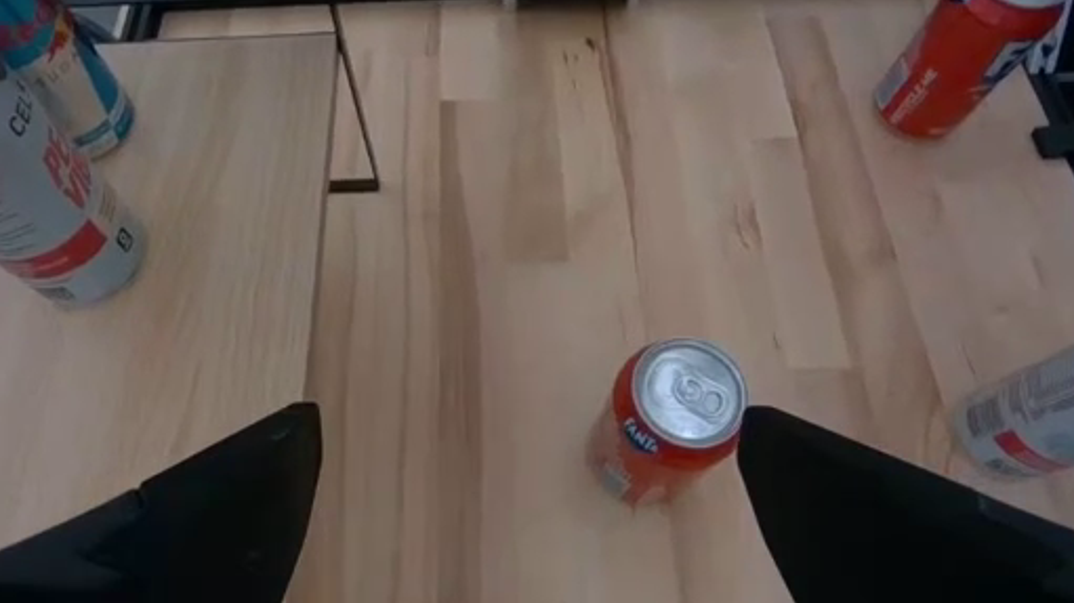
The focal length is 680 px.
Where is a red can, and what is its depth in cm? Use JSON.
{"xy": [1001, 7], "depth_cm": 41.9}
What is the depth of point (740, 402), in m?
0.314
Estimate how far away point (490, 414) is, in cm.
44.1
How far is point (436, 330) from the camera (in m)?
0.467
